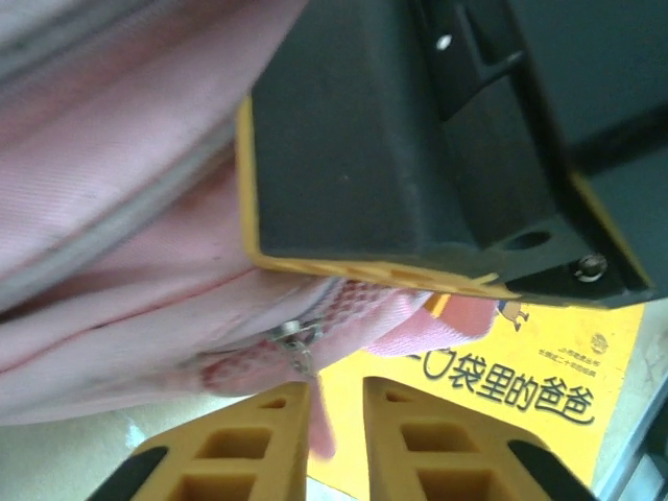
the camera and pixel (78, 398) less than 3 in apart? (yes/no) No.
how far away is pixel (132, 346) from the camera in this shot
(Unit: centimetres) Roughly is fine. 10 cm.
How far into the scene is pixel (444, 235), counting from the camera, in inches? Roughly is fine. 2 in.
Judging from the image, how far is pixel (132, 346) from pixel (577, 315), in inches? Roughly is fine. 7 in.
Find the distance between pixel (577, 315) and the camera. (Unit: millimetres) 191 mm.
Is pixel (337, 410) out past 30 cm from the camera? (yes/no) No.
